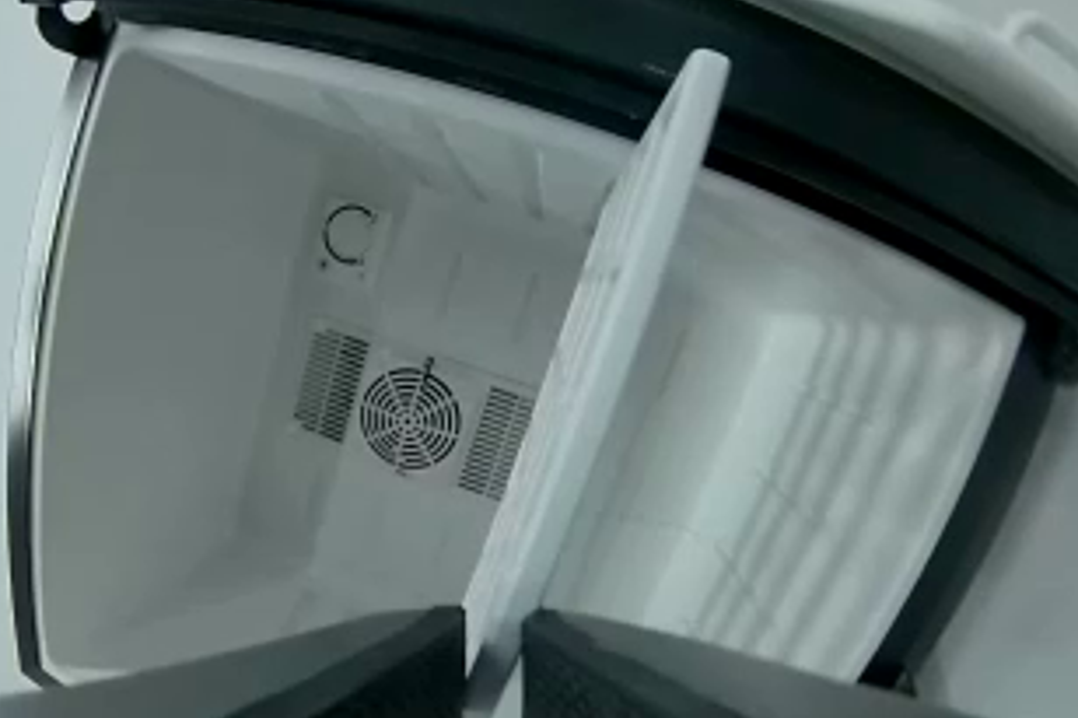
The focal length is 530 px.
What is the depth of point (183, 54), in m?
0.194
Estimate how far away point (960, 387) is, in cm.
17.6
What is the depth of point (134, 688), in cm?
6.3
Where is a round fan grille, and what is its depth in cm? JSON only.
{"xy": [411, 411], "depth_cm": 41.7}
